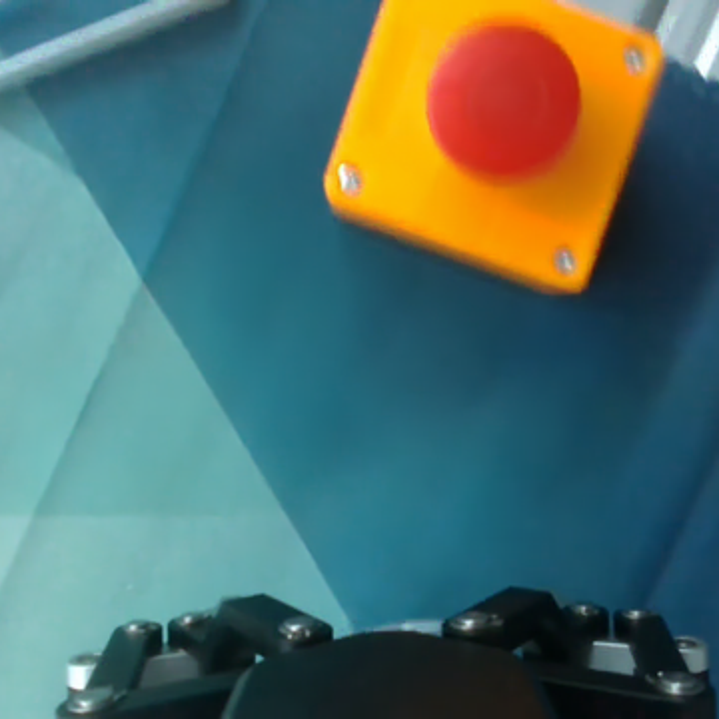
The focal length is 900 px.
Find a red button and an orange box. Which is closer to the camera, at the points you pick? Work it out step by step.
Red button: at (506, 78), depth ≈ 22.7 cm
Orange box: at (520, 226), depth ≈ 25.1 cm
Compare the depths: 22.7 < 25.1
Closer to the camera: red button
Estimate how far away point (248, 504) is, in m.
0.32
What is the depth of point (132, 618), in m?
0.32
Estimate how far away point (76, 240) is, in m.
0.31
